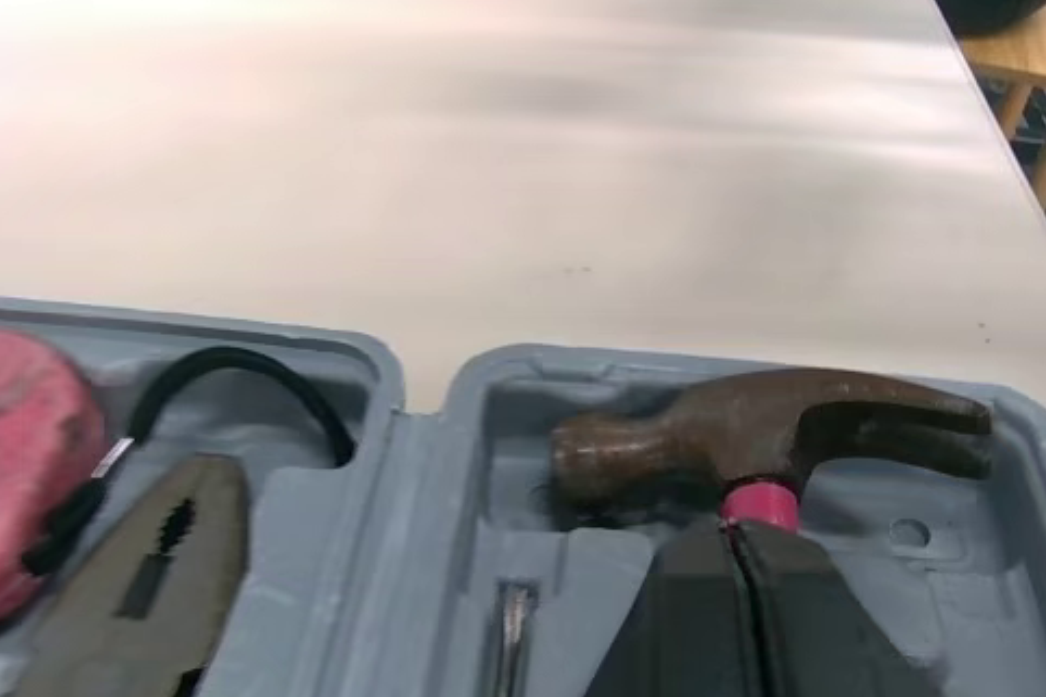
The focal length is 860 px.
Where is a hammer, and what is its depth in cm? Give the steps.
Location: (756, 435)
Edge pixels: (552, 449), (984, 449)
Apparent size = 984 − 552 = 432 px
Real size ≈ 7.9 cm
Depth = focal length × real size ÷ apparent size = 860 × 7.9 ÷ 432 = 15.7 cm
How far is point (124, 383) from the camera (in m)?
0.160
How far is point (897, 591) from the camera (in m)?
0.145
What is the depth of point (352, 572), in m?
0.135
